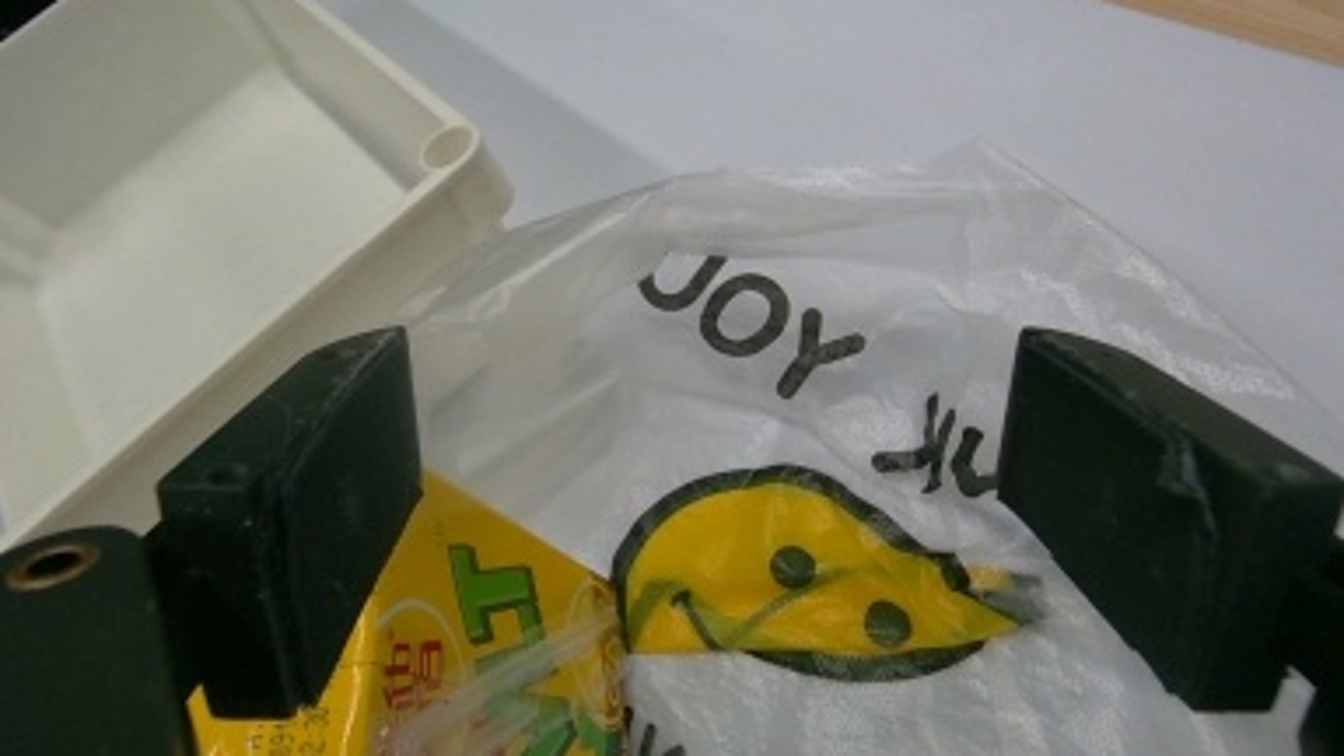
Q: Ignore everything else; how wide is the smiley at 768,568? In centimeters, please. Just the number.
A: 5.1
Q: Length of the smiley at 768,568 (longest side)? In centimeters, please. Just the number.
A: 10.5
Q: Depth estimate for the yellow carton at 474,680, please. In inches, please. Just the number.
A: 5.4
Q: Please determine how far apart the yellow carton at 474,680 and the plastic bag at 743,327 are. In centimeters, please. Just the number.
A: 12.9
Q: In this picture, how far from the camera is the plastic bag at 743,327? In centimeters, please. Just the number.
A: 23.0
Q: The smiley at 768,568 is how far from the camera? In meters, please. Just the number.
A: 0.204
